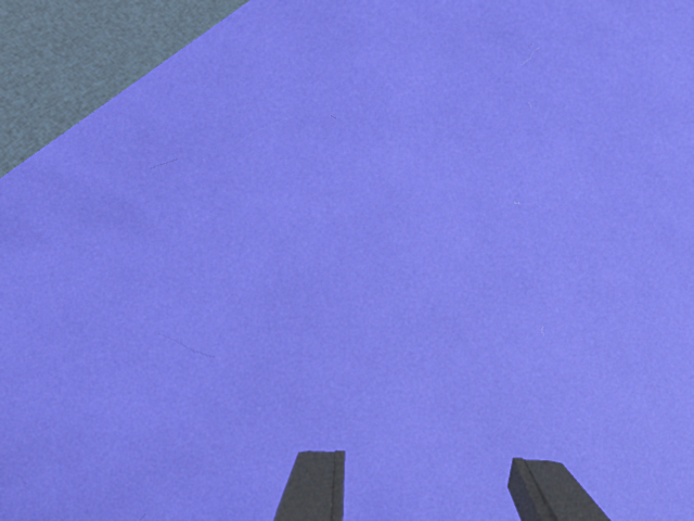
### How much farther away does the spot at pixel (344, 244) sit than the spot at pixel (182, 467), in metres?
0.038 m

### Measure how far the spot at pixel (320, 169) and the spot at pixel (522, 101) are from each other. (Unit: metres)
0.111 m

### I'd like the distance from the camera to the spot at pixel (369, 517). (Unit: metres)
0.138 m

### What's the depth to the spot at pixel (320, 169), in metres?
0.189 m

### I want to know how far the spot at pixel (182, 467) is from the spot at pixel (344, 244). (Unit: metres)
0.095 m

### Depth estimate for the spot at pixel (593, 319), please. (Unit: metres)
0.175 m

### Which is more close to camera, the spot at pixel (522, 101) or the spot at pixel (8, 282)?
The spot at pixel (8, 282)

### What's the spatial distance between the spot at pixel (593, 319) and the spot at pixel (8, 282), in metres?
0.219 m

